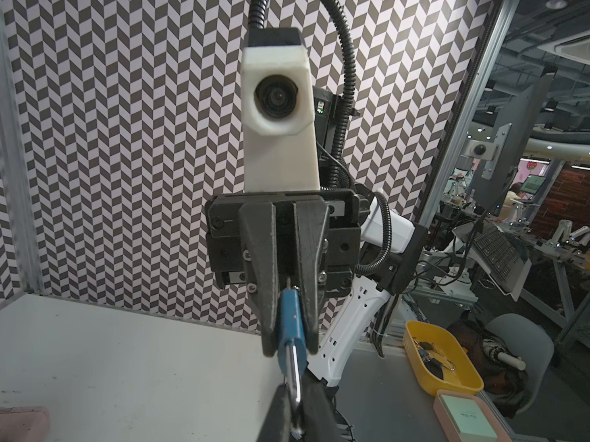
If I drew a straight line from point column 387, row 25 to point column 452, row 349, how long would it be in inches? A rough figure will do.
32
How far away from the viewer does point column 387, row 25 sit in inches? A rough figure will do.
24
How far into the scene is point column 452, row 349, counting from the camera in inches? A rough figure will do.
31
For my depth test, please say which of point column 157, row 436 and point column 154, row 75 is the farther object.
point column 154, row 75
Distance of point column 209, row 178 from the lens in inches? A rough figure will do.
27
